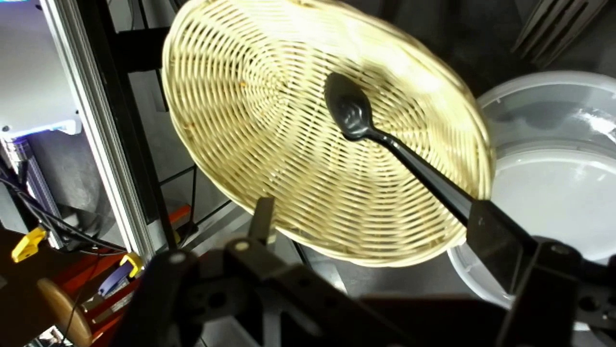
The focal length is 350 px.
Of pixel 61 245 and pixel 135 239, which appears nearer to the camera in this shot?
pixel 135 239

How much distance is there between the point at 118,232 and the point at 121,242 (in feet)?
0.079

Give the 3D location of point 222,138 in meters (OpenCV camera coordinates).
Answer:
(-0.075, -0.031, 0.306)

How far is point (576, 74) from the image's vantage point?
7.35 inches

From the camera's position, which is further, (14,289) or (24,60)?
(14,289)

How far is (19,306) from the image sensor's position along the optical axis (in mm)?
1597

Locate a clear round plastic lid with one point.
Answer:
(558, 193)

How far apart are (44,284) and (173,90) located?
155.6 centimetres

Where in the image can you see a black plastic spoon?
[414,163]

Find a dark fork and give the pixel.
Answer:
(558, 28)

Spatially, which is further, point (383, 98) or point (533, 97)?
point (383, 98)

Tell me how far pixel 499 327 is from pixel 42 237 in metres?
0.751

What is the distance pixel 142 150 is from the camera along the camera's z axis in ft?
1.583

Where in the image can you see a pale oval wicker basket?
(288, 159)

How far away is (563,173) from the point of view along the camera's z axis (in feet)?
0.670

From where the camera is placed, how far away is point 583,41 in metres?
0.183

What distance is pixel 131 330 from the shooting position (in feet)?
0.260

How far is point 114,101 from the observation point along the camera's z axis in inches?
17.44

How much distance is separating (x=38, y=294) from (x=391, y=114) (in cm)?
184.5

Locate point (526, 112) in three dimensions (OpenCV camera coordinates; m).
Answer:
(0.127, -0.036, 0.206)

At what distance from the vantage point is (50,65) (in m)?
0.422
